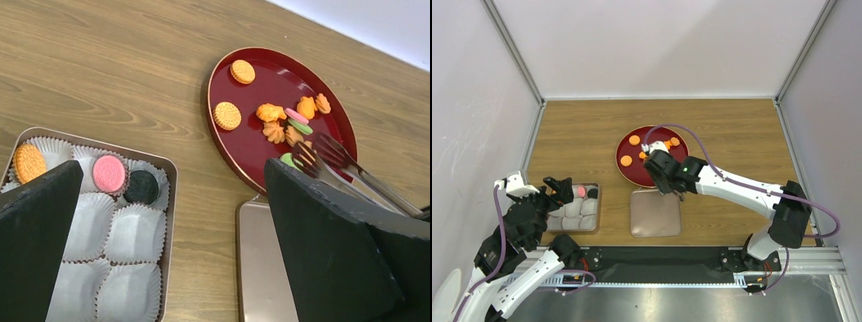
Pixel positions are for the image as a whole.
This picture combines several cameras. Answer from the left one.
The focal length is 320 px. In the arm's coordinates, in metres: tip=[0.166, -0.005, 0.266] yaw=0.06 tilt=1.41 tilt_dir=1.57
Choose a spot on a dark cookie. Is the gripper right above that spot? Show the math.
Dark cookie: pixel (141, 187)
Where the gripper would land: (100, 245)
Gap right in the image ≈ 0.042 m
Gap up in the image ≈ 0.070 m
Image right, in the arm's axes = (cos(yaw), sin(yaw)) = (cos(0.06), sin(0.06)) = (0.998, 0.060)
Image up, in the arm's axes = (-sin(yaw), cos(yaw)) = (-0.060, 0.998)
Move = gap right * image right + gap up * image up = 0.042 * (0.998, 0.060) + 0.070 * (-0.060, 0.998) = (0.038, 0.072) m
Goal = tip + move = (0.166, -0.005) + (0.038, 0.072) = (0.204, 0.067) m
Length of the move = sqrt(0.038^2 + 0.072^2) = 0.081 m
Lined up (within 0.02 m)? 0.081 >= 0.02, so no
